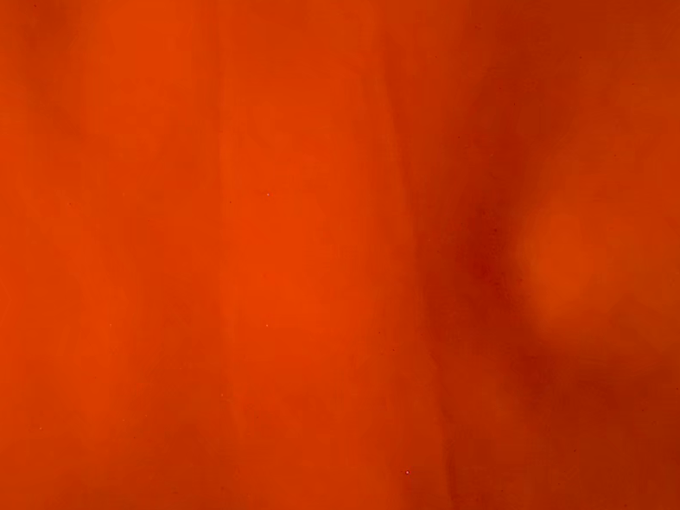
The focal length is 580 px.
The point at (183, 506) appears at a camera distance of 8.7cm.
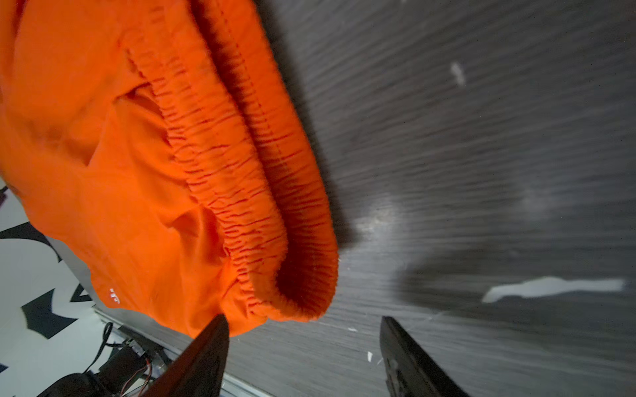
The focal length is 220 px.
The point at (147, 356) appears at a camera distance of 42.6cm.
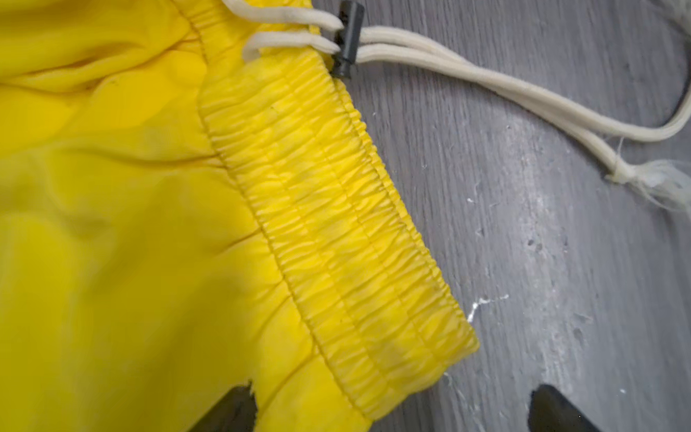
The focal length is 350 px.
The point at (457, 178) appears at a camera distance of 14.3cm.
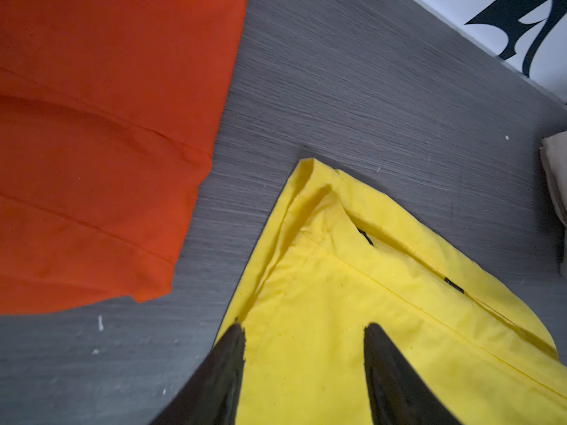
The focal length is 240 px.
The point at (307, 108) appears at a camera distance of 23.0cm.
